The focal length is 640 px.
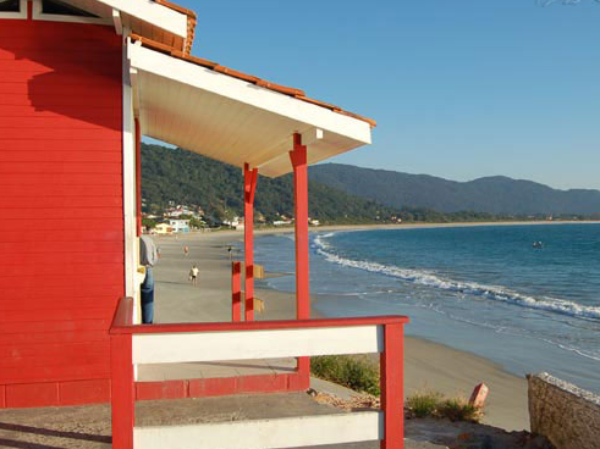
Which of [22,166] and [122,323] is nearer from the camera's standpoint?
[122,323]

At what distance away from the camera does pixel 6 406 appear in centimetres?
596

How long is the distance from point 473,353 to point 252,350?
435 inches

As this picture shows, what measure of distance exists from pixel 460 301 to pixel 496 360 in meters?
10.0

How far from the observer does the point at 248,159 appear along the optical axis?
8975mm

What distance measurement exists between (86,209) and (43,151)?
64cm

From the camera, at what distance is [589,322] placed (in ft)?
59.9

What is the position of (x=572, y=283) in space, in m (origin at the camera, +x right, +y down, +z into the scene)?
(13.49, 2.94, 31.12)

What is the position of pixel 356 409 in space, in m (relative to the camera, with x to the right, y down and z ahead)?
(0.60, 1.98, 6.86)

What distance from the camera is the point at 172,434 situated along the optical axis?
12.2 ft

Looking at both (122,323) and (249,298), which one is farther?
(249,298)

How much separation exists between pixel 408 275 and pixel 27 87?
2937 cm

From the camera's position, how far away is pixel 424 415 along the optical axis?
23.0 ft

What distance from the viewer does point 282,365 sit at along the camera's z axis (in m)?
6.85

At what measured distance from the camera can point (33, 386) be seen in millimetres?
5981

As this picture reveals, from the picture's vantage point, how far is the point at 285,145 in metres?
7.09

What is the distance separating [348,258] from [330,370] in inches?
1608

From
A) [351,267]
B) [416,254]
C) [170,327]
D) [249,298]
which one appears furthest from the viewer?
[416,254]

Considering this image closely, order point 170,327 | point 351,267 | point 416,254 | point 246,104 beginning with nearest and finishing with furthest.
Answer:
1. point 170,327
2. point 246,104
3. point 351,267
4. point 416,254

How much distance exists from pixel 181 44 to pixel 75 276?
2512mm

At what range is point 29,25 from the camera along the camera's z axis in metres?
5.99

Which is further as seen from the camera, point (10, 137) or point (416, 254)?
point (416, 254)

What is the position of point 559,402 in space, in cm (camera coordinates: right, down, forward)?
(218, 150, 532)
